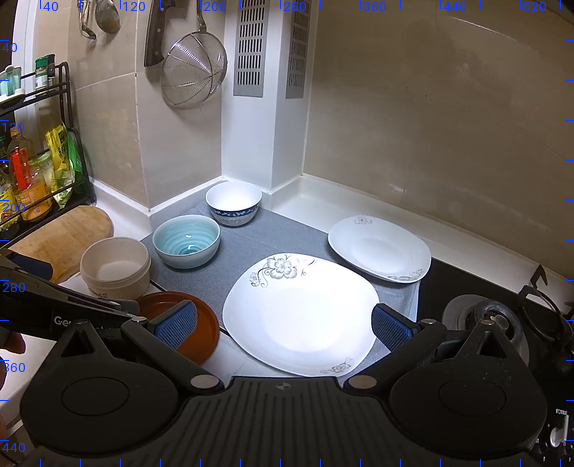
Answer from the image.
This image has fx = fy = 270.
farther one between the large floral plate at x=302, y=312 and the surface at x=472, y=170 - The surface at x=472, y=170
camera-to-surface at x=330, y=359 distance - 30.6 cm
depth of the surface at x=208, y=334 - 33.0 cm
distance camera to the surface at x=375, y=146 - 56.3 cm
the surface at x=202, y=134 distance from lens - 53.2 cm
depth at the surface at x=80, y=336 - 6.6 cm
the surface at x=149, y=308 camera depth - 35.0 cm
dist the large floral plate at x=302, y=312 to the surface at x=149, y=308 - 22.5 cm
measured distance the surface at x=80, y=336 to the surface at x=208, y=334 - 28.0 cm
